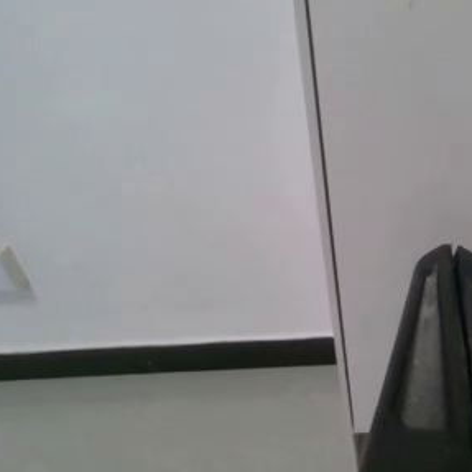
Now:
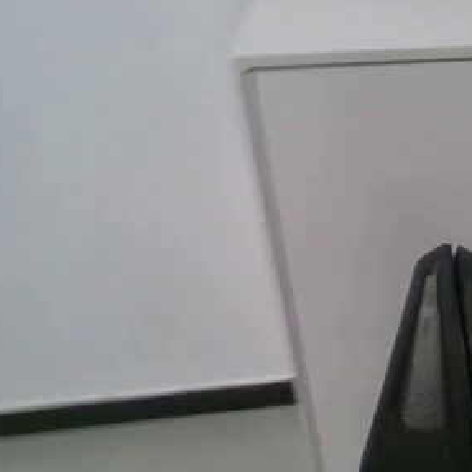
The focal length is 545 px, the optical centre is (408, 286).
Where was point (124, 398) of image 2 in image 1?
[162, 347]
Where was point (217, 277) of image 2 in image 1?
[260, 223]
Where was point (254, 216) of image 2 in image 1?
[299, 159]
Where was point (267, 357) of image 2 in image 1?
[308, 314]
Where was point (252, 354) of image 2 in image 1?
[290, 308]
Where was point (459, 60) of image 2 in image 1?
out of view
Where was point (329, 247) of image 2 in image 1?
[379, 162]
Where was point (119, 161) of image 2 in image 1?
[171, 96]
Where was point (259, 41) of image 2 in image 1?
out of view
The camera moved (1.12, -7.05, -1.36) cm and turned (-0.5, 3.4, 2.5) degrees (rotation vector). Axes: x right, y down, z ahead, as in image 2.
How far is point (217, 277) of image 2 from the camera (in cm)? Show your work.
In image 1: (260, 223)
Lens distortion: small
Corrected for the turn = (260, 223) rotated by (0.5, -3.4, -2.5) degrees = (222, 224)
Shift in y = 224 - 277 = -53 px
Pixels from centre = 224 - 286 = -62 px
Depth = (focal length · move down - pixels from centre · move ahead) / shift = (545 · (-7.05) - (-62) · (-1.36)) / (-53) = (-3842.25 - 84.32) / (-53) = -3926.57 / (-53) = 74.1 cm
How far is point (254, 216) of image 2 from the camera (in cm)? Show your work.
In image 1: (299, 159)
Lens distortion: small
Corrected for the turn = (299, 159) rotated by (0.5, -3.4, -2.5) degrees = (259, 158)
Shift in y = 158 - 216 = -58 px
Pixels from centre = 158 - 286 = -128 px
Depth = (focal length · move down - pixels from centre · move ahead) / shift = (545 · (-7.05) - (-128) · (-1.36)) / (-58) = (-3842.25 - 174.08) / (-58) = -4016.33 / (-58) = 69.2 cm
